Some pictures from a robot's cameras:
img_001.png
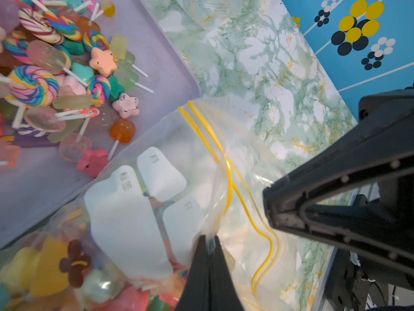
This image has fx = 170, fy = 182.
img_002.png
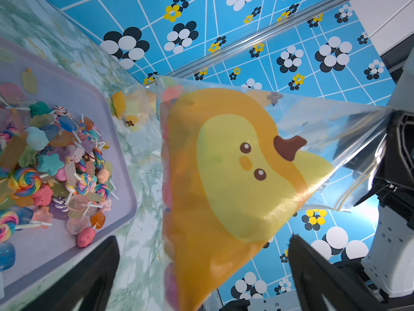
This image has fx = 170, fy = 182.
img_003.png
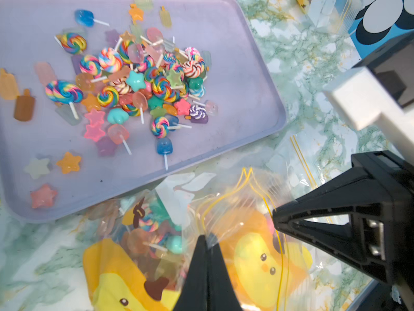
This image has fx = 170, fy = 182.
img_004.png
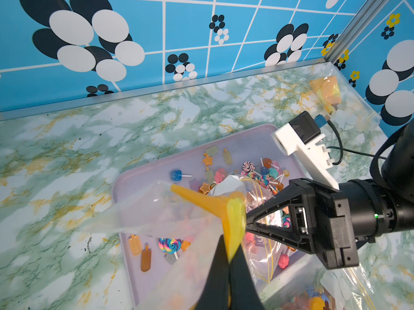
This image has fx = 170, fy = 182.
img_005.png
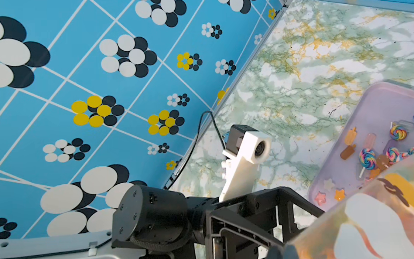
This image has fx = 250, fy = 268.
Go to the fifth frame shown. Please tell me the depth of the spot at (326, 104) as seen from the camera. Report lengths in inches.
19.0 inches

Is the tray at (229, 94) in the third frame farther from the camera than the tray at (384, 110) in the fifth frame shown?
no

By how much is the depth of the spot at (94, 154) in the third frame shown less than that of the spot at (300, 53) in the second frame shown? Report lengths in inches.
22.4 inches

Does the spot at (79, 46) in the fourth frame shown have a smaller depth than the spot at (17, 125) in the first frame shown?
no

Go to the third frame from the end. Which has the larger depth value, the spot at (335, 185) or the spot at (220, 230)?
the spot at (220, 230)

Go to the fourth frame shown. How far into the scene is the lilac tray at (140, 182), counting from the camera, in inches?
13.9 inches

